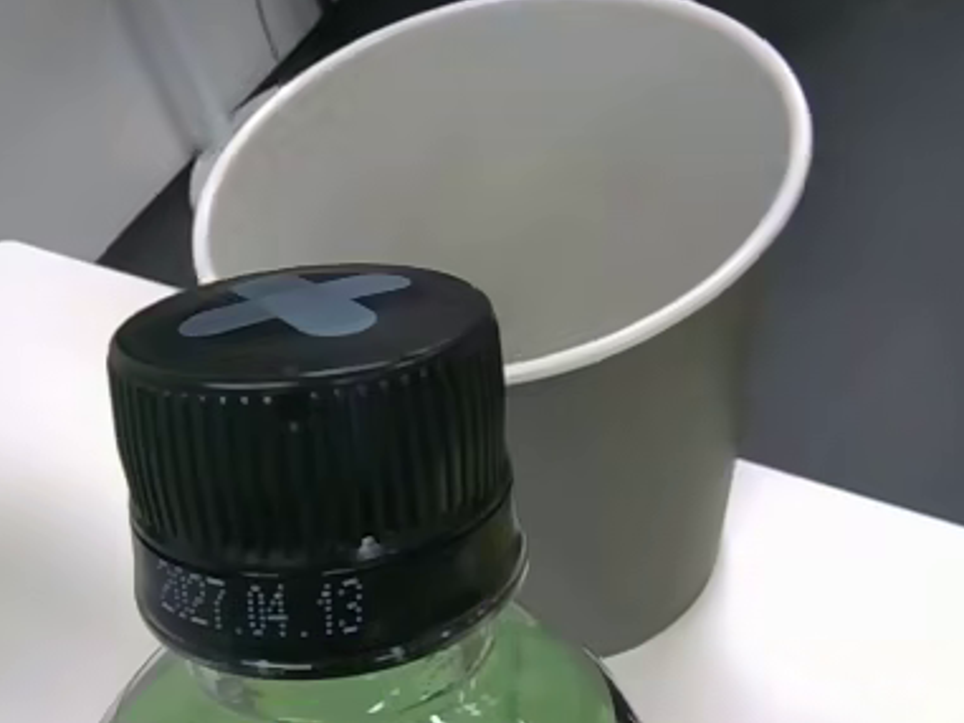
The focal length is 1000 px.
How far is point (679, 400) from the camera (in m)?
0.31
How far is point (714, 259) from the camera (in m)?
0.41
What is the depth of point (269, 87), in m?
2.22
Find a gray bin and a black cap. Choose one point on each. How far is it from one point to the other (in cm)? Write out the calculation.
Gray bin: at (621, 200), depth ≈ 44.2 cm
Black cap: at (325, 468), depth ≈ 8.4 cm
Gap across the image ≈ 16.6 cm
Depth gap = 44.2 − 8.4 = 35.8 cm
Straight-line distance = √(gap across the image² + depth gap²) = √(16.6² + 35.8²) = 39.5 cm
